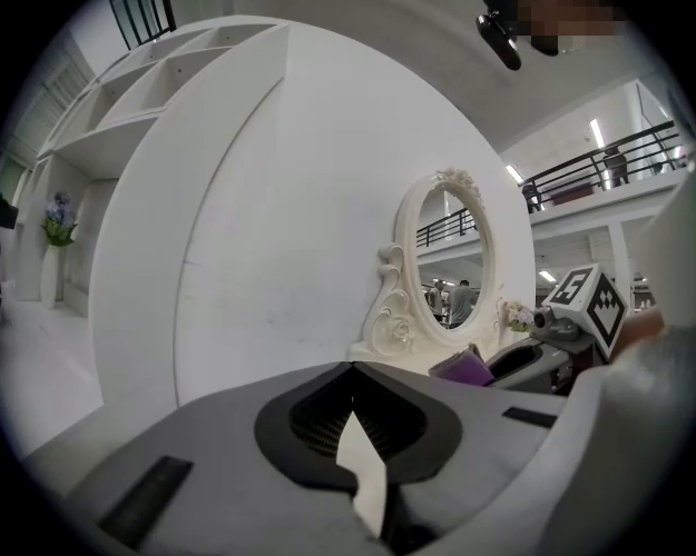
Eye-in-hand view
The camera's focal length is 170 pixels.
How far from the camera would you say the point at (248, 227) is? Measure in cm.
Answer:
40.2 cm from the camera.
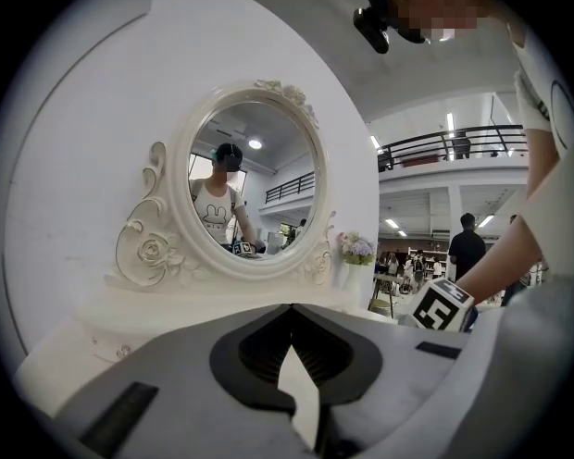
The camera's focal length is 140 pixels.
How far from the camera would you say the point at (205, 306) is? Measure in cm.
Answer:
28.0 cm from the camera.
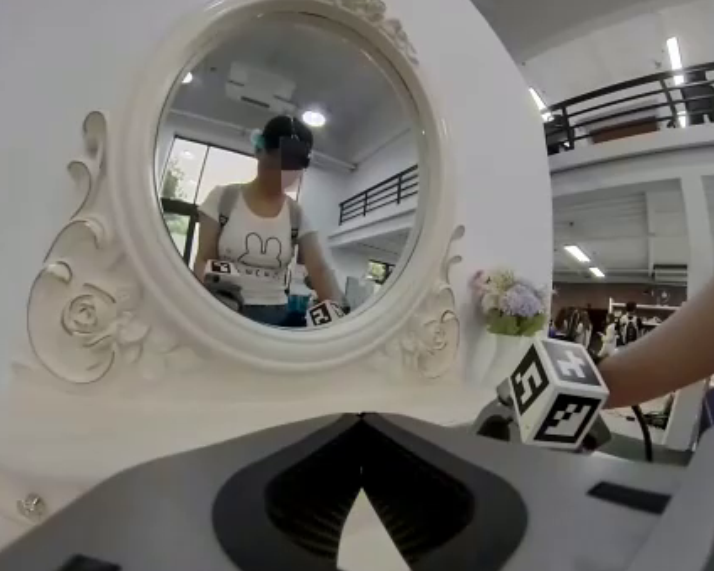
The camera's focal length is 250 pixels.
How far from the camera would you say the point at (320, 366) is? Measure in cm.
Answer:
34.0 cm from the camera.
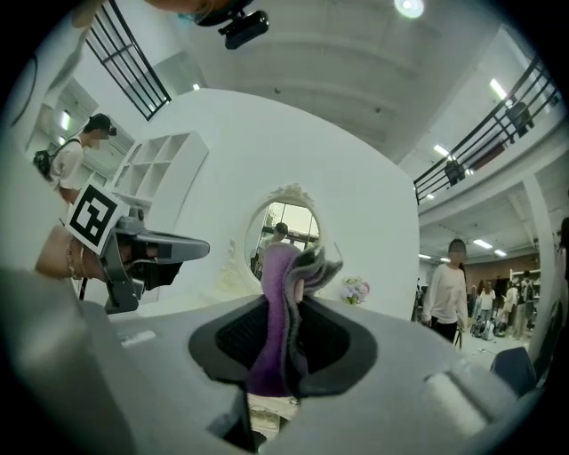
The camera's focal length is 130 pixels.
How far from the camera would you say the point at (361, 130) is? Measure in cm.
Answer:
358.6 cm from the camera.
